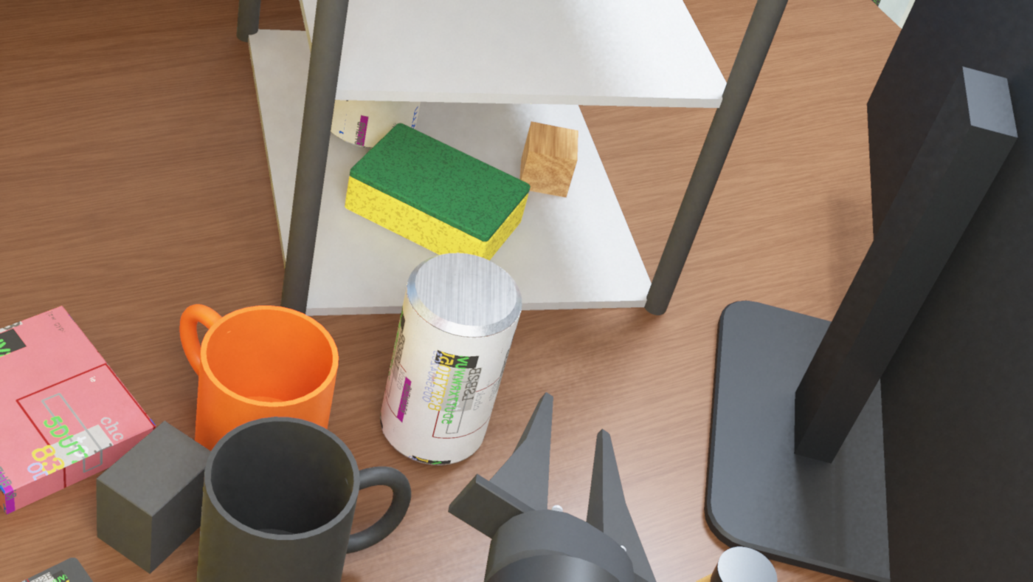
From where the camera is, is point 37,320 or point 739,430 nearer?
point 37,320

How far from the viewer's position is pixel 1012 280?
0.671 meters

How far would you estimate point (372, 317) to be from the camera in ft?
3.015

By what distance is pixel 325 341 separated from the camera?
791 millimetres

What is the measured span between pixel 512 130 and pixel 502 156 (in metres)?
0.036

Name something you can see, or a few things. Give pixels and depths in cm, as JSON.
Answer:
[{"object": "mug", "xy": [287, 498], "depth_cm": 76.1}]

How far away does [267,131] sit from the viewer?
1.023 m

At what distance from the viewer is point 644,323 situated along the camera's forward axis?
968 millimetres

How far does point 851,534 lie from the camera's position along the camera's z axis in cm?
85.6

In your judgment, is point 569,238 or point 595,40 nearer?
point 595,40

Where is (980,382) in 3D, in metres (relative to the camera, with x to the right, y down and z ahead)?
(0.227, 0.045, 0.679)

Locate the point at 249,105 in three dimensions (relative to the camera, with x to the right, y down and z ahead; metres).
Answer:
(-0.203, -0.141, 1.051)

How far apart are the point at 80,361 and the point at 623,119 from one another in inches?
19.83

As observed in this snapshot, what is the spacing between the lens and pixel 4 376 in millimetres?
798

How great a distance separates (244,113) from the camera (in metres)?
1.043

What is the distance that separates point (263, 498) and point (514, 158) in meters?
0.394

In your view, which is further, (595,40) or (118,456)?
(595,40)

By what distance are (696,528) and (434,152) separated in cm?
32.7
